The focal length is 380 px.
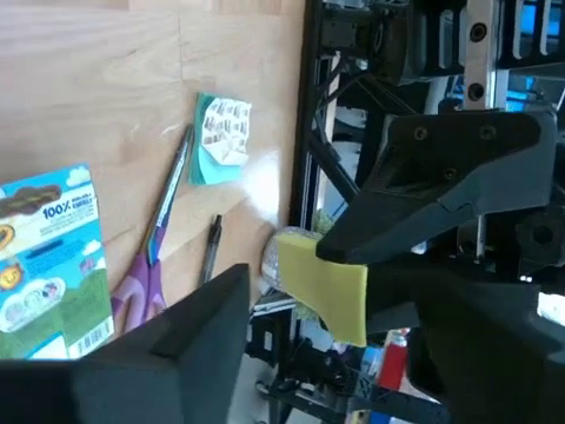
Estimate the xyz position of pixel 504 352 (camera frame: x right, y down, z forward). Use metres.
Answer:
(0.039, 0.025, 0.065)

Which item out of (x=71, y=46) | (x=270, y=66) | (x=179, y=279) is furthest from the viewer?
(x=270, y=66)

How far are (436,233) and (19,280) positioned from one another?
18.3 centimetres

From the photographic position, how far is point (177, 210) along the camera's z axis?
32.6 centimetres

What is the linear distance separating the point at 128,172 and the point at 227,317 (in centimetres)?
21.0

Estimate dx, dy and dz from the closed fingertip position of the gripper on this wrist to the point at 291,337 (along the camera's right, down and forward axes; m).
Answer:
(0.002, 0.216, 0.608)

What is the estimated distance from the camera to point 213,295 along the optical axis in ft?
0.28

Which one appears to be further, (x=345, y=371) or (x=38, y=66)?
(x=345, y=371)

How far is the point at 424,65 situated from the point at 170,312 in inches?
5.87

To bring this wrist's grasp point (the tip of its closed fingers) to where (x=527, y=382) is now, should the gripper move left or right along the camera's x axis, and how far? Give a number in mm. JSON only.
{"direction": "right", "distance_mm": 25}

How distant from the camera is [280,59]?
17.00 inches

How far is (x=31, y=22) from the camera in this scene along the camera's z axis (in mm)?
185

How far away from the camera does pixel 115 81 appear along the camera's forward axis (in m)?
0.24

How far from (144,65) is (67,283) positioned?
14.4 centimetres

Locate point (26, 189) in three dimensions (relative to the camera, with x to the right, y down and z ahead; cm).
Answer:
(-11.6, -1.0, 17.7)

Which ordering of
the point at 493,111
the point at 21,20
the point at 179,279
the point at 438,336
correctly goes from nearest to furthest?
the point at 438,336 → the point at 493,111 → the point at 21,20 → the point at 179,279

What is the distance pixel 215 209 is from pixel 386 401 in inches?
21.73

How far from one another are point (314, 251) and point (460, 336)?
4.3 cm

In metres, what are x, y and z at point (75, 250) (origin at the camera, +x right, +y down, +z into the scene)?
(-0.109, 0.020, 0.206)

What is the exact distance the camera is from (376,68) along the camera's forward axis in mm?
473

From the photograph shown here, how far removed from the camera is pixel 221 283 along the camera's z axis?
92 millimetres

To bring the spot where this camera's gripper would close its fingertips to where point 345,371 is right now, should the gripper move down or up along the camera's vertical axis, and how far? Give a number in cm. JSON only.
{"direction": "down", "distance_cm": 28.8}

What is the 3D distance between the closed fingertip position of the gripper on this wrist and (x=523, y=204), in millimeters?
68

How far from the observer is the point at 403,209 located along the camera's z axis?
0.365 feet

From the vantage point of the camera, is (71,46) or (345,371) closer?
(71,46)

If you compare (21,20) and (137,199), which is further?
(137,199)

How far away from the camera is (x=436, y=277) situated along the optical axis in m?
0.09
